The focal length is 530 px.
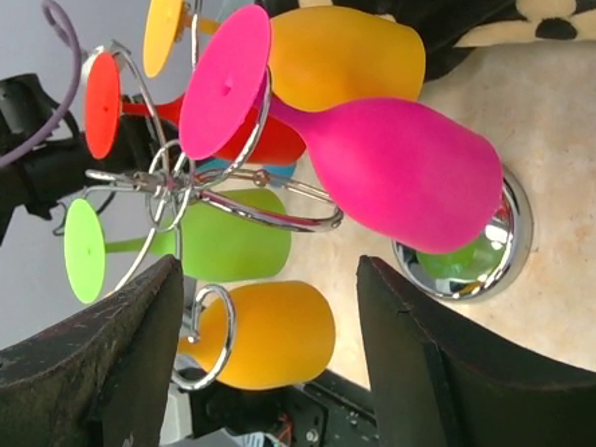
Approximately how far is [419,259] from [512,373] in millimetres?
476

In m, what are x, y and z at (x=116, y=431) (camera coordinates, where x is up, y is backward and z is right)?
(-0.034, -0.087, -0.030)

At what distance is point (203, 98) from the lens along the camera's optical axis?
0.252 metres

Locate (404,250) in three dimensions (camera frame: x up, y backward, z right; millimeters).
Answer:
(-27, -552, 111)

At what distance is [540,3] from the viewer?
1.207 ft

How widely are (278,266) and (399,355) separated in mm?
376

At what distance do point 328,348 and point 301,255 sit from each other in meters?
0.288

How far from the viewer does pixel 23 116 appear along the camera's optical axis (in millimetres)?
464

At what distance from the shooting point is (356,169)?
26.9 cm

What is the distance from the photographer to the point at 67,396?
66mm

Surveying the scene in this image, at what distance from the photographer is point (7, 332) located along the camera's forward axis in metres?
0.771

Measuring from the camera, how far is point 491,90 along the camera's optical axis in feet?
1.664

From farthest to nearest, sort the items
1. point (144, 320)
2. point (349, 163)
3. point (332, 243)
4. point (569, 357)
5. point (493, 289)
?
point (332, 243), point (493, 289), point (569, 357), point (349, 163), point (144, 320)

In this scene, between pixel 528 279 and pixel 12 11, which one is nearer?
pixel 528 279

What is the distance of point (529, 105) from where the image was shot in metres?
0.478

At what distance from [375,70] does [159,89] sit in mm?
586

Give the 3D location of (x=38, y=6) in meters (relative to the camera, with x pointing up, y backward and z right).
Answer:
(0.310, -0.719, -0.370)

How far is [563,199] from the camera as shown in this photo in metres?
0.452

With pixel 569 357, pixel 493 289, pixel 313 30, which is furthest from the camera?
pixel 493 289

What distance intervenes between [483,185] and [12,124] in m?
0.404

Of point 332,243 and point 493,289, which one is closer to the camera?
point 493,289

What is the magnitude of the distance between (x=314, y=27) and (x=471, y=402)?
0.293 metres

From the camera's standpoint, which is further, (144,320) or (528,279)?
(528,279)
